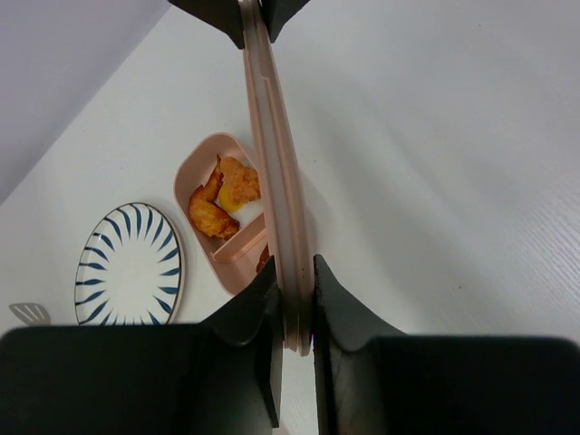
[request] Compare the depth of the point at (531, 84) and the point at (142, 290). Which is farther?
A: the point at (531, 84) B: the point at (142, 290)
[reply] B
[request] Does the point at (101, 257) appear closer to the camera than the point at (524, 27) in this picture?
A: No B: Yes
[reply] A
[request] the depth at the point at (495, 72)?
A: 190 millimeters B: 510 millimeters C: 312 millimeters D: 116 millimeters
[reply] C
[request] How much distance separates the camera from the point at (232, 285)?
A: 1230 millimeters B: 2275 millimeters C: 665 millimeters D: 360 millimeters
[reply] D
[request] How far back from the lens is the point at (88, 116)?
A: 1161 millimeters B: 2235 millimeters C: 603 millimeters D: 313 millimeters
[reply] C
